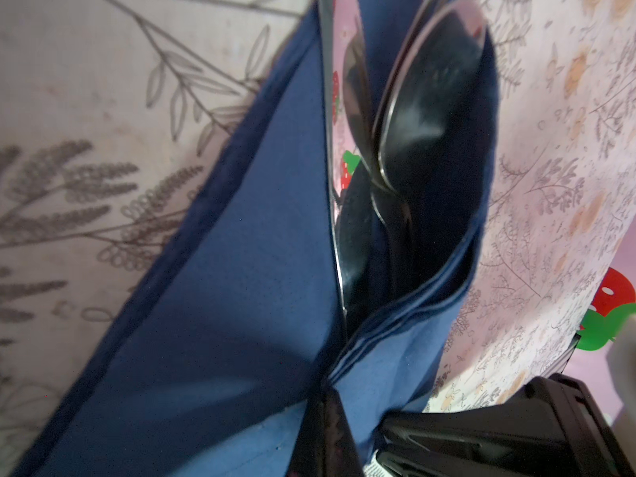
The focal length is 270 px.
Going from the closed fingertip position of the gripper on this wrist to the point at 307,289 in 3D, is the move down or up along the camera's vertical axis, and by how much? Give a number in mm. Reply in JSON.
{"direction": "up", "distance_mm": 40}

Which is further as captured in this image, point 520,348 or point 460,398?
point 520,348

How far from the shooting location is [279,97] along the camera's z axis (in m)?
0.064

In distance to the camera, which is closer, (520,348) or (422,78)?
(422,78)

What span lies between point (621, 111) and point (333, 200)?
0.861ft

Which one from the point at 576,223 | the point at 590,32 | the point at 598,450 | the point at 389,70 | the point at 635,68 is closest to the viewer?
the point at 389,70

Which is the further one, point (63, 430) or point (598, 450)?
point (598, 450)

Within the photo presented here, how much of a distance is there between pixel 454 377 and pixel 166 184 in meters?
0.216

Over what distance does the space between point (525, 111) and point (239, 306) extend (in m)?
0.149

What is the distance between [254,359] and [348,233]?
4.6cm

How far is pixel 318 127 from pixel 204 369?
0.068 metres

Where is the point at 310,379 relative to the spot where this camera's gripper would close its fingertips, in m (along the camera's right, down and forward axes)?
(-0.005, -0.006, 0.005)

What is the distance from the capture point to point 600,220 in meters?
0.273

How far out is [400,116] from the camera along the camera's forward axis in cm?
7.1

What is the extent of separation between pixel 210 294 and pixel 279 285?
18 millimetres

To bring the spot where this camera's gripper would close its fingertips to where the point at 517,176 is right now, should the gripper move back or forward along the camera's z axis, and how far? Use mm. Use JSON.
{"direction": "forward", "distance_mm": 50}

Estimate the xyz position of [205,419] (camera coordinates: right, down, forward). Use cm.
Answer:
(-3.3, 5.0, 7.8)

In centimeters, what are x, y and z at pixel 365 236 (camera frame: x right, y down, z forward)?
(1.6, 0.0, 8.8)

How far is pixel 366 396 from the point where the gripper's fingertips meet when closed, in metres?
0.030

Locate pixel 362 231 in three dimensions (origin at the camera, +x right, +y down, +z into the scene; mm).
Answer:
(15, -2, 87)

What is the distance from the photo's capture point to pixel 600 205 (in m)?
0.252

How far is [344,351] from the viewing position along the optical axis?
0.097 meters

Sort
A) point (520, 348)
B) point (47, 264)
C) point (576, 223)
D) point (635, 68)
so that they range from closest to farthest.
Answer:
point (47, 264) < point (635, 68) < point (576, 223) < point (520, 348)

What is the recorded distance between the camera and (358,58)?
0.228ft

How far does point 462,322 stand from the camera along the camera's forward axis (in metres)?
0.166

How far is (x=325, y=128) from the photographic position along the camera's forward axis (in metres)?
0.070

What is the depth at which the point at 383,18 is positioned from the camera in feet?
0.230
